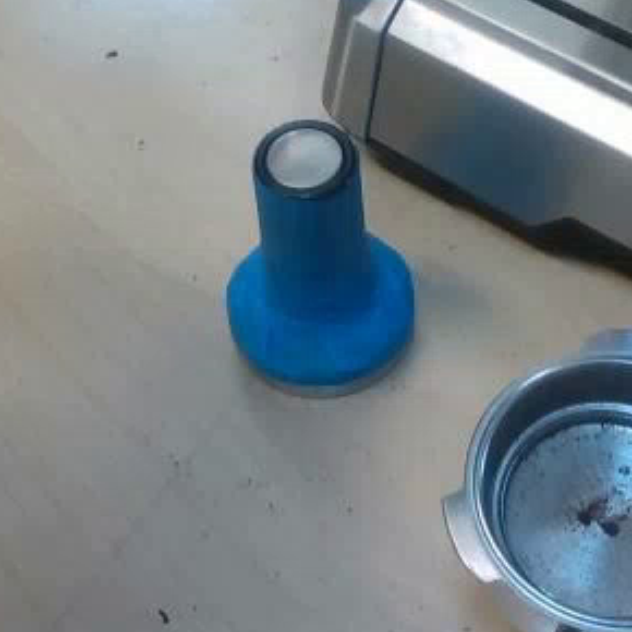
Looking at this image, is the blue tamper narrow enough for a gripper whose fingers open to 90 millimeters? (yes/no) -> yes
Relative to the blue tamper, which way is the holder @ (617, 491) in the photo: right or left? -> right
With the blue tamper as the fixed target, is the holder @ (617, 491) moved down or up in the image? -> up
